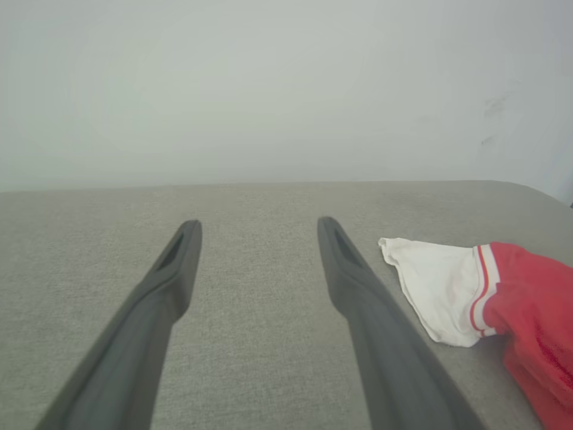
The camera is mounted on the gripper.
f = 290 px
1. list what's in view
There's a red and white piece of fabric, a flat grey surface, a pale wall and two dark gripper fingers.
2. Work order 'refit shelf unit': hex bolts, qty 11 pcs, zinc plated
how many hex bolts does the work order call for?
It calls for 11 pcs.
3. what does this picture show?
A gripper's two dark fingers reach over a mostly bare grey surface, with a crumpled red and white cloth item on the right and a pale wall behind.
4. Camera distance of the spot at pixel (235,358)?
Its depth is about 22.4 cm.
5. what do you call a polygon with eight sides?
An octagon
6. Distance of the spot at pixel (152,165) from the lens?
Depth: 58.7 cm.
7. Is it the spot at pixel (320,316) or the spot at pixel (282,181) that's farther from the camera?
The spot at pixel (282,181) is more distant.
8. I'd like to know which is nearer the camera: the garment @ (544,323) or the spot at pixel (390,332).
That would be the spot at pixel (390,332).
